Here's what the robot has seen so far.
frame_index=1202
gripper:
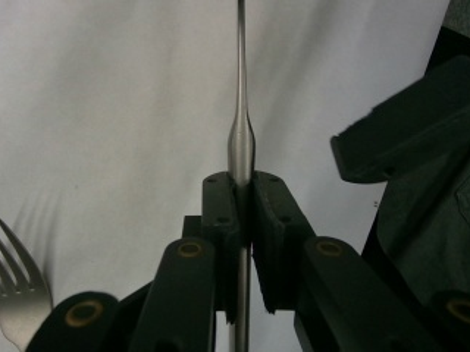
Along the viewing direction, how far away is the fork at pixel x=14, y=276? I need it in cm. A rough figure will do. 14 centimetres
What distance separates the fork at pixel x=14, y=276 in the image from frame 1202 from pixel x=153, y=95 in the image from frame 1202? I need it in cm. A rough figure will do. 11 centimetres
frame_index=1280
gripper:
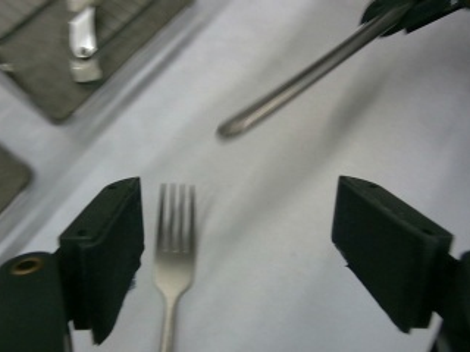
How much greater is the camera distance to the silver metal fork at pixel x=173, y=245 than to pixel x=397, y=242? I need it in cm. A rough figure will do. 11 centimetres
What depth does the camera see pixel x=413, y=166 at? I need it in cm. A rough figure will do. 22 centimetres
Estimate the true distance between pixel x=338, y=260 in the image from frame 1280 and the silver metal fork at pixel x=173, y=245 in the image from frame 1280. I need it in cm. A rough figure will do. 10 centimetres
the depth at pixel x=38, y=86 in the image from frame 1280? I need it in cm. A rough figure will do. 17 centimetres
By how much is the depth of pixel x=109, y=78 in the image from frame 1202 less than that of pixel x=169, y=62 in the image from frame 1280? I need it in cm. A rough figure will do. 8 centimetres
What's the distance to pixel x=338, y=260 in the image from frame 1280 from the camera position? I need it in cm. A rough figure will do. 19 centimetres
